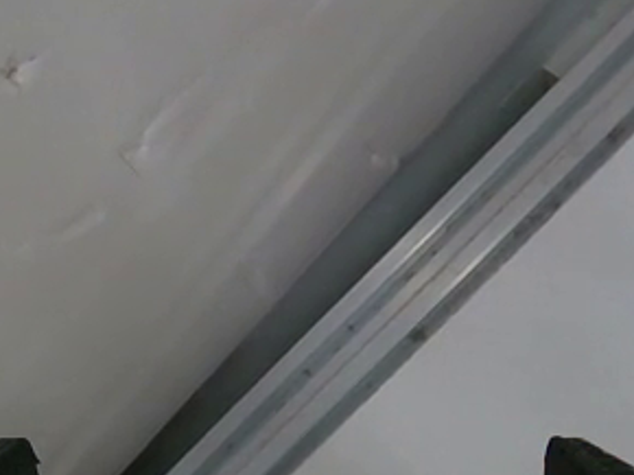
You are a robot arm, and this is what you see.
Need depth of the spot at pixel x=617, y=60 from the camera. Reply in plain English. Its depth is about 407 millimetres.
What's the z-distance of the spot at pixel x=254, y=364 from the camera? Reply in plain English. About 435 millimetres.
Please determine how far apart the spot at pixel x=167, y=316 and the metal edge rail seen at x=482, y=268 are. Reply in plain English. Around 140 millimetres.
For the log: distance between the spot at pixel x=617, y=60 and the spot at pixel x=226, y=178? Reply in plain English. Roughly 191 millimetres.
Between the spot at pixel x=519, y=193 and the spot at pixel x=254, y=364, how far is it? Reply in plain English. Approximately 156 millimetres.
